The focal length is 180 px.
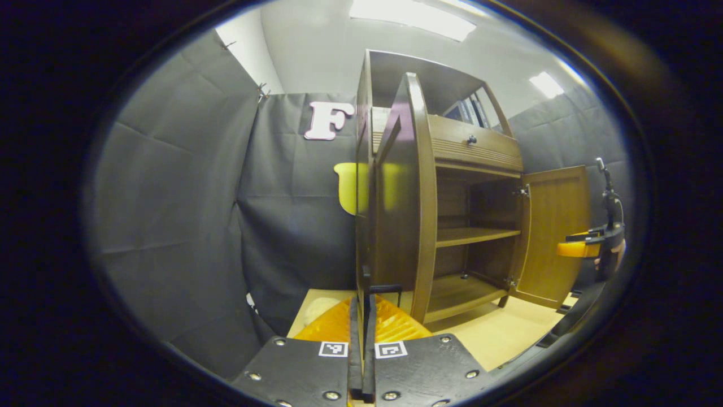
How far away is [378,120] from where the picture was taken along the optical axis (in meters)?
0.425

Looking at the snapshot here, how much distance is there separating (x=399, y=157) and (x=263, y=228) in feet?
2.853

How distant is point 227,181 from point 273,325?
3.360 feet

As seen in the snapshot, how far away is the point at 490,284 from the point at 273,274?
1124mm

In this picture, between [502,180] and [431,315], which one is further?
[502,180]

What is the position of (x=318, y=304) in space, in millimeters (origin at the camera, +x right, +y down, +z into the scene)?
(-153, 405, 549)

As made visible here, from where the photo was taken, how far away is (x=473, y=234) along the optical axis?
0.516m

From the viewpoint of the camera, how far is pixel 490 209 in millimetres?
688

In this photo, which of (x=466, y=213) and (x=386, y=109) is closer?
(x=386, y=109)

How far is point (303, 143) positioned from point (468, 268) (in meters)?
1.252

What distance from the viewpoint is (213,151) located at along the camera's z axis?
587mm

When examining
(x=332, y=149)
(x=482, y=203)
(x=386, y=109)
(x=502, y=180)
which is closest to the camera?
(x=386, y=109)

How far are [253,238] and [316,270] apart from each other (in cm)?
39.9

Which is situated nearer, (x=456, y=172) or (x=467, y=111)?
(x=456, y=172)

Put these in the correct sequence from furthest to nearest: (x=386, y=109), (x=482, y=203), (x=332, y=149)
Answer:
(x=332, y=149), (x=482, y=203), (x=386, y=109)

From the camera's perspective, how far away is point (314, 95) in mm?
1013

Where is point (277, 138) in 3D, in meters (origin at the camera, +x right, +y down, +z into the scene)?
(-0.502, -0.460, 0.934)

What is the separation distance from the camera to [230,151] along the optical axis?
2.342 feet

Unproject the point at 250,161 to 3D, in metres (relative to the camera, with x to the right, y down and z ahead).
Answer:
(-0.624, -0.281, 0.861)

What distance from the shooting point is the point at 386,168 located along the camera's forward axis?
31.6 cm

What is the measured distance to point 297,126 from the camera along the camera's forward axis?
0.968m

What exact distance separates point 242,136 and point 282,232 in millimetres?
669

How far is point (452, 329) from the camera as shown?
18.30 inches
